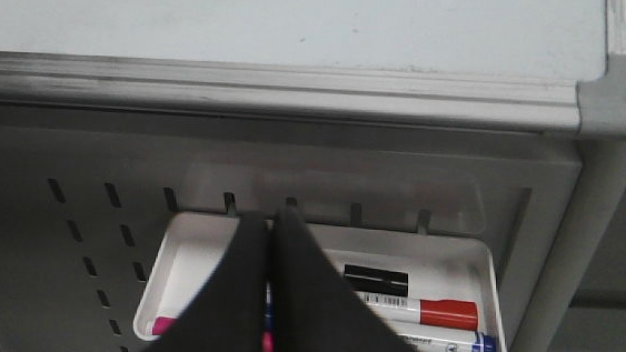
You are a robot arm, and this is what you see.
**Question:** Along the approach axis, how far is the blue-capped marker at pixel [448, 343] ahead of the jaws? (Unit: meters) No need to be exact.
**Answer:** About 0.14 m along the axis.

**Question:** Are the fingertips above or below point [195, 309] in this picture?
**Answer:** In the picture, the fingertips are above point [195, 309].

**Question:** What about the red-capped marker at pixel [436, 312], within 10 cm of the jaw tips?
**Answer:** no

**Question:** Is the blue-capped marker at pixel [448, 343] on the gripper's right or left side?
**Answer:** I'm going with right.

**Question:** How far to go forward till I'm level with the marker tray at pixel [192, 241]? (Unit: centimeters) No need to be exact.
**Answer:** About 20 cm.

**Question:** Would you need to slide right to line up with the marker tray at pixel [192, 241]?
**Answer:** no

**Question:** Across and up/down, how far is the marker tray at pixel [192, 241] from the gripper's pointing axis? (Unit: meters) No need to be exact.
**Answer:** Aligning the claw with the marker tray at pixel [192, 241] in the end effector's frame takes 0.05 m left and 0.14 m down.

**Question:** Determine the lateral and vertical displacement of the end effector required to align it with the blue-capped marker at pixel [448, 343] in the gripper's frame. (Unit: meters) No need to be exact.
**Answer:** It's 0.10 m right and 0.16 m down in the gripper's frame.

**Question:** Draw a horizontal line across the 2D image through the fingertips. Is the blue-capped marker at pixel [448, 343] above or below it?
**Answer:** The blue-capped marker at pixel [448, 343] appears below the fingertips in the 2D image.

